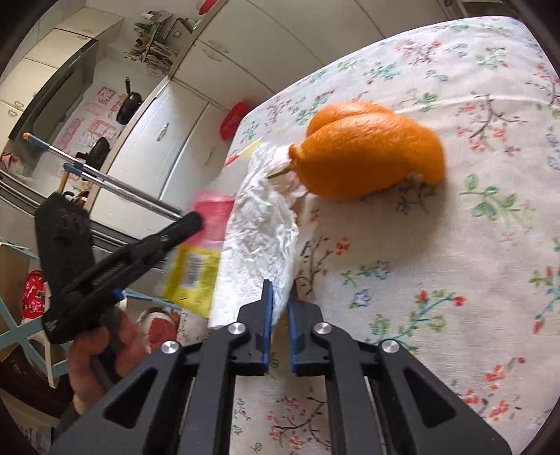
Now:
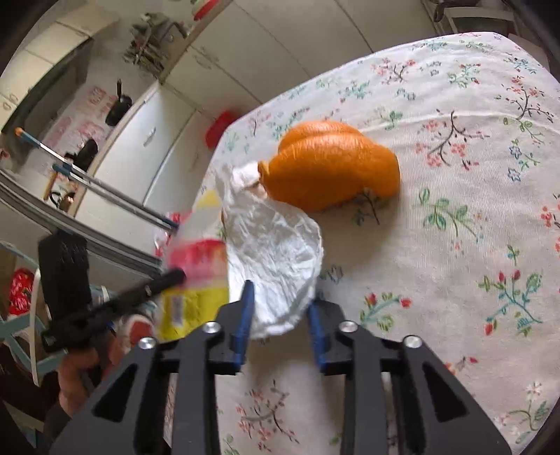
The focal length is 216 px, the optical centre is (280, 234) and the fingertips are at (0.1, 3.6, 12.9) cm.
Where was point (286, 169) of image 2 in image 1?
[323, 152]
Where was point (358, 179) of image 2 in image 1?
[406, 161]
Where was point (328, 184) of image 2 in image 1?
[372, 169]
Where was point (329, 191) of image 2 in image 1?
[372, 176]
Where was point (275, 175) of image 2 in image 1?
[310, 158]
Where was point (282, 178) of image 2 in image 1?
[318, 161]
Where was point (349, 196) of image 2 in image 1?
[394, 181]
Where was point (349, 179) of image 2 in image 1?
[396, 161]
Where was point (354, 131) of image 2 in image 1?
[391, 112]
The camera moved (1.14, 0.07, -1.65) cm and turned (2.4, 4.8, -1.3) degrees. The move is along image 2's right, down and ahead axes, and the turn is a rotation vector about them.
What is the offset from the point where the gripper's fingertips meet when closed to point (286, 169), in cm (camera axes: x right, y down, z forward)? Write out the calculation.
In image 1: (323, 152)
Lens distortion: too large to triangulate
Depth ≈ 13.4 cm
Right of the camera = (x - centre x) * depth / focal length = (286 - 280) * 13.4 / 216 = 0.4 cm
Down from the camera = (y - centre y) * depth / focal length = (169 - 234) * 13.4 / 216 = -4.0 cm
Offset = (right, down, depth) - fingertips = (0.4, -4.0, 13.4) - (0.1, 3.6, 12.9) = (0.3, -7.6, 0.5) cm
Between the fingers? no
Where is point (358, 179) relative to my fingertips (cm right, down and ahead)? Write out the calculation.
In image 1: (406, 161)
Lens distortion: too large to triangulate
Depth ≈ 11.2 cm
Right of the camera ≈ 4.4 cm
Down from the camera ≈ -3.1 cm
Offset = (right, down, depth) - fingertips = (4.4, -3.1, 11.2) - (0.1, 3.6, 12.9) = (4.3, -6.7, -1.7) cm
Between the fingers? no
